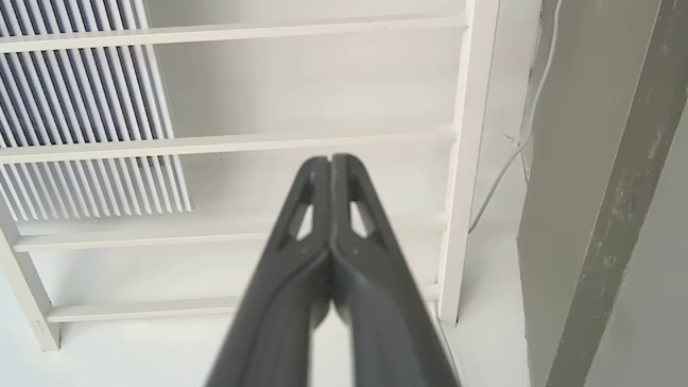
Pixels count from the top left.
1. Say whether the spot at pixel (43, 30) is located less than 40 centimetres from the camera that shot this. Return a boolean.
False
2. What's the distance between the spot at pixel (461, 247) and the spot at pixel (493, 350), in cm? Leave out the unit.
27.4
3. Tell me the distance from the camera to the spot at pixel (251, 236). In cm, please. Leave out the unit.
102.8
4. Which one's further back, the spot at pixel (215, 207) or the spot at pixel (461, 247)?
spot at pixel (215, 207)
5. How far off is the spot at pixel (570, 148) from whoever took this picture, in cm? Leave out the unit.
87.7
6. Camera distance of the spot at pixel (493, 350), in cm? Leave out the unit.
115.2
